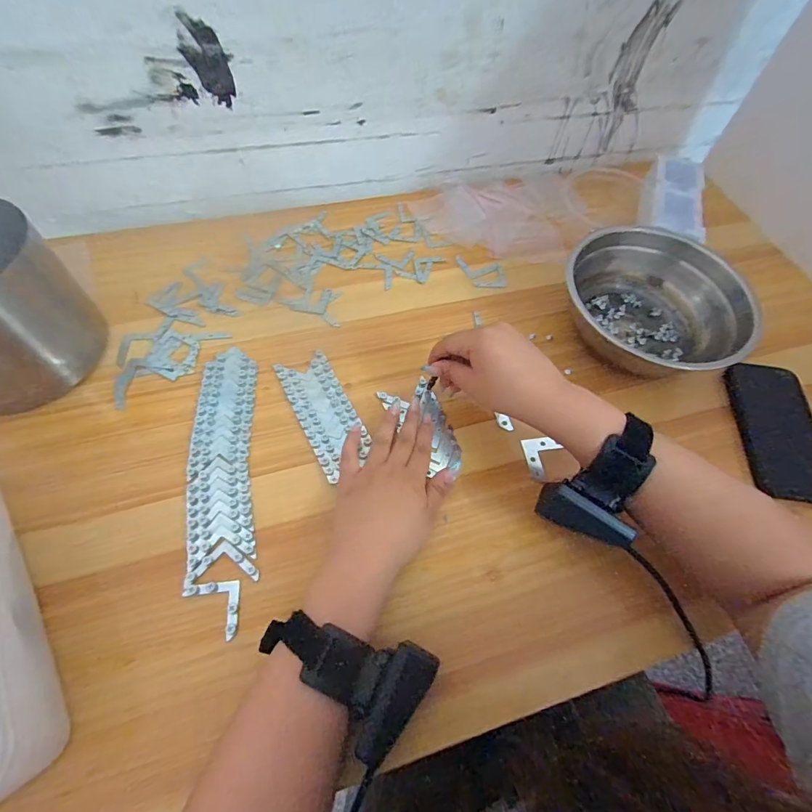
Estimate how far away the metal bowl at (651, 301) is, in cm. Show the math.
Opposite edges: (570, 304), (758, 304)
True span ≈ 20.6 cm
Apparent span = 758 - 570 = 188 px
Focal length ≈ 430 px
Distance from the camera = focal length · true span / apparent span = 430 · 20.6 / 188 = 47.1 cm
